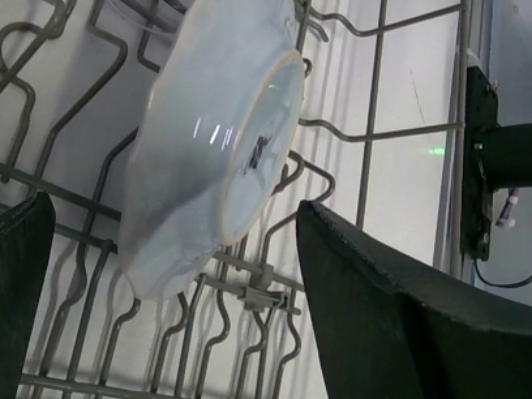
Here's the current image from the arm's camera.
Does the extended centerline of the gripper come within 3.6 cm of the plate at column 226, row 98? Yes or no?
Yes.
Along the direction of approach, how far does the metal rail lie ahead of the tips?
4.1 cm.
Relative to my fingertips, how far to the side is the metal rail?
4.9 cm right.
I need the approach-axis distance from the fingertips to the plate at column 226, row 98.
3.7 cm.
